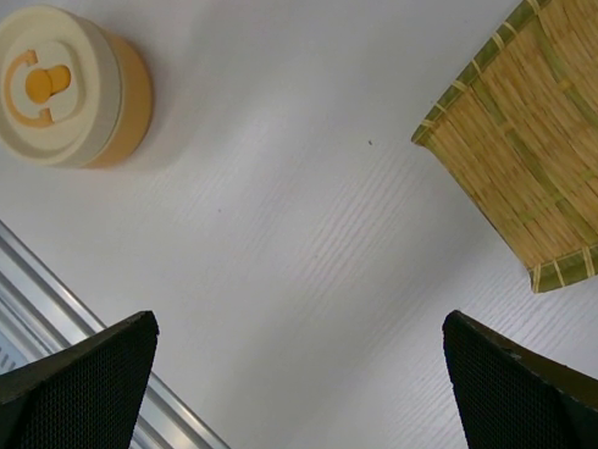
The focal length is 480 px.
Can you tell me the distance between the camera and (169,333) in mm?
411

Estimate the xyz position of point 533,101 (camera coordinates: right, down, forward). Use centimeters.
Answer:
(14.3, -7.4, 29.1)

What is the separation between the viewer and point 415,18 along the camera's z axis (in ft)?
1.084

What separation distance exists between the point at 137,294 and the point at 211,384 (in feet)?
0.338

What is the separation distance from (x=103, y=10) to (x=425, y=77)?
27.8 cm

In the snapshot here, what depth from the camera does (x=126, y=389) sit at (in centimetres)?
12.3

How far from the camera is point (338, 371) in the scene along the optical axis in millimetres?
360

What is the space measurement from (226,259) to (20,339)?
248mm

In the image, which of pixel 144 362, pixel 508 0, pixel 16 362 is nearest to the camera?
pixel 144 362

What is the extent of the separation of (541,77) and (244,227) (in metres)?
0.229

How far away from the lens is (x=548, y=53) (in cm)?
28.6

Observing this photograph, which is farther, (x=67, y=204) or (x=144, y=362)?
(x=67, y=204)

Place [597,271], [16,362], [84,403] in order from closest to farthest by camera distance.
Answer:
1. [84,403]
2. [597,271]
3. [16,362]

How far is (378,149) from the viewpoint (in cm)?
34.3

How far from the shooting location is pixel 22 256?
0.463 metres

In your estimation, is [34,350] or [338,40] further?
[34,350]

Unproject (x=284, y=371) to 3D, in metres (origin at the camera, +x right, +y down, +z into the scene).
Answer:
(-0.011, 0.117, 0.375)

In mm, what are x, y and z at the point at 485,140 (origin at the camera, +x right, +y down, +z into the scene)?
(115, -51, 296)

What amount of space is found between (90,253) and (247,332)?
0.548 ft

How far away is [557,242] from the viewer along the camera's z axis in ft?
0.923

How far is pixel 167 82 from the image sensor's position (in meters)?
0.398

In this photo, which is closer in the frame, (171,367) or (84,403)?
(84,403)

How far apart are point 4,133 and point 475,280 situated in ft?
1.222
